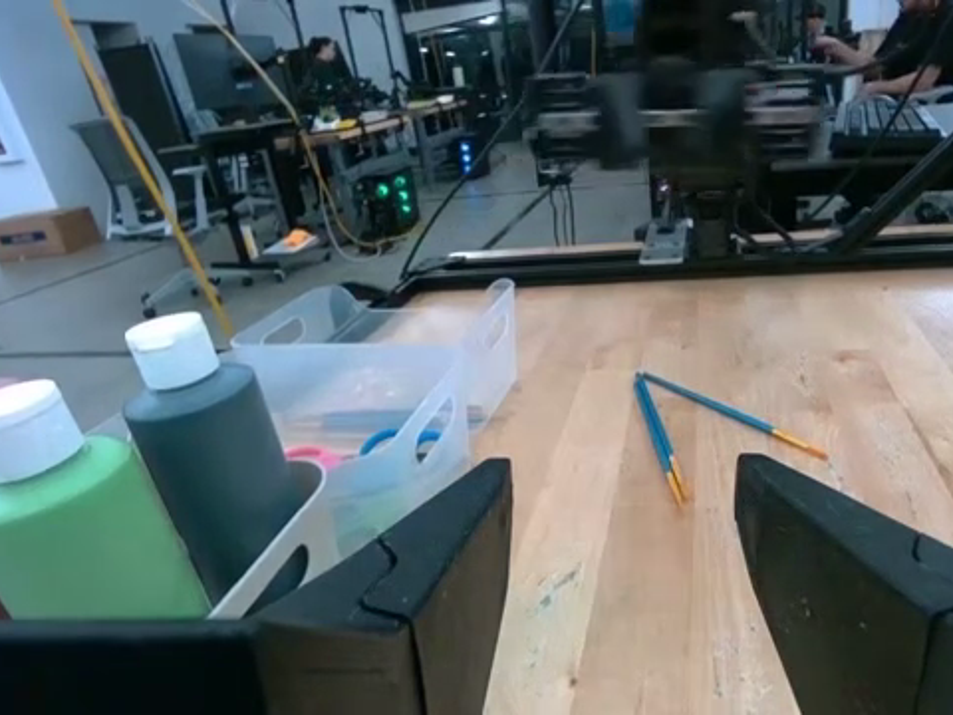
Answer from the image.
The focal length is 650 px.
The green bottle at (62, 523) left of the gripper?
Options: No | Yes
Yes

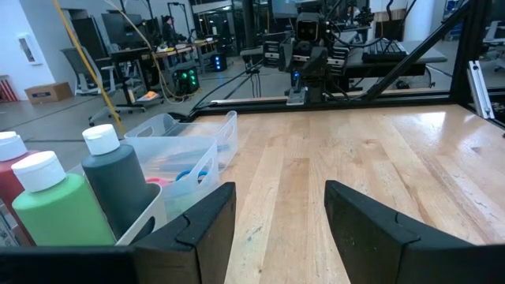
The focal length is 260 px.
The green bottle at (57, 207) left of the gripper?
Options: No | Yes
Yes

